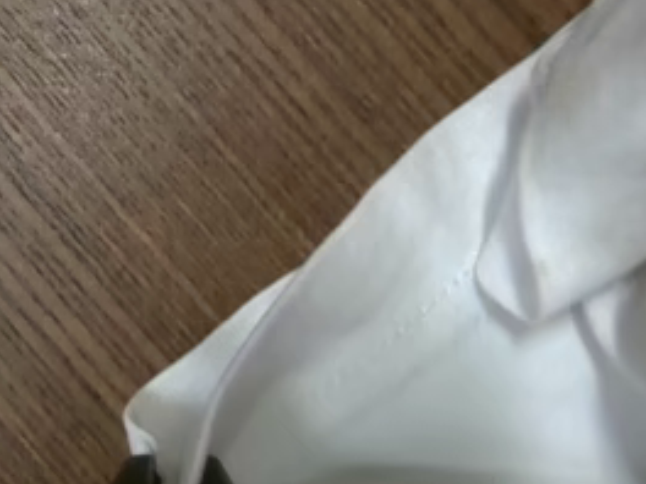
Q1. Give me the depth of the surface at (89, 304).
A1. 10.9 cm

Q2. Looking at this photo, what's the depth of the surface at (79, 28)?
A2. 11.0 cm

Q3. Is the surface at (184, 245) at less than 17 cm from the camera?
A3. yep

